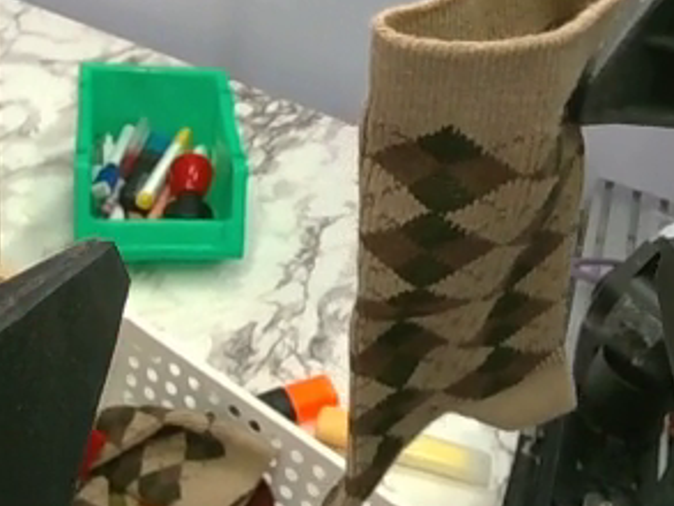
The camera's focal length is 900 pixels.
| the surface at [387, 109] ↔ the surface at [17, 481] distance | 11.0 cm |
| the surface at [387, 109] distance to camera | 19.7 cm |
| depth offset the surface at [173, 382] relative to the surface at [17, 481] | 43.3 cm |
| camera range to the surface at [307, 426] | 61.5 cm |
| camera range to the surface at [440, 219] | 21.5 cm |
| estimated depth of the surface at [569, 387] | 30.1 cm |
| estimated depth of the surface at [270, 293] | 71.0 cm |
